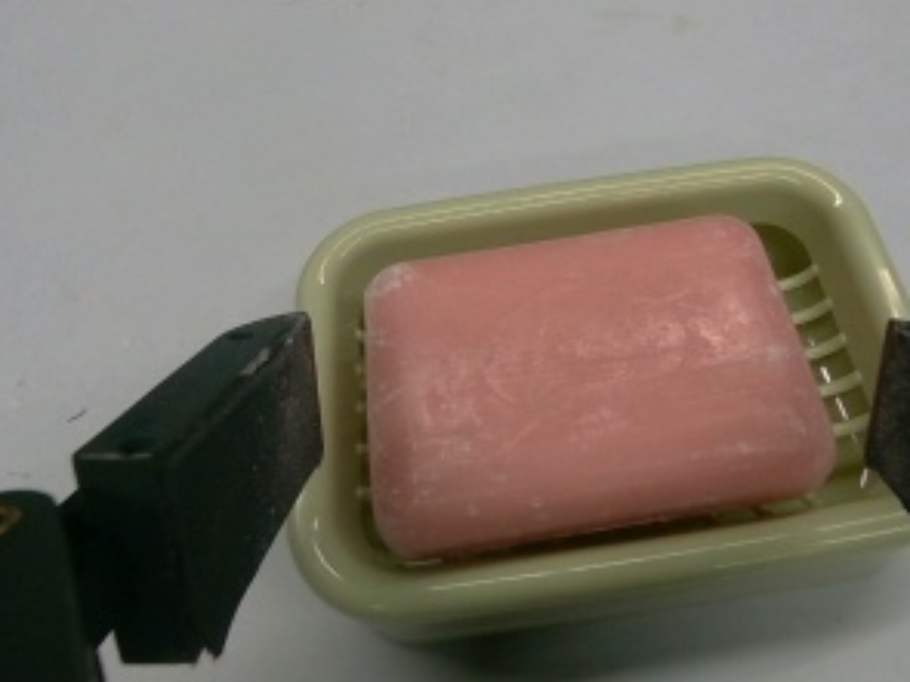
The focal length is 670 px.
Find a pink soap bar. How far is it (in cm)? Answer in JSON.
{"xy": [590, 384], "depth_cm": 11.2}
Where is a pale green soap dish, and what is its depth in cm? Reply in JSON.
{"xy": [553, 597], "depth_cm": 11.0}
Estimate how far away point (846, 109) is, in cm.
19.7
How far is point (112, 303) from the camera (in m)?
0.18
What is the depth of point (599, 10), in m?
0.22
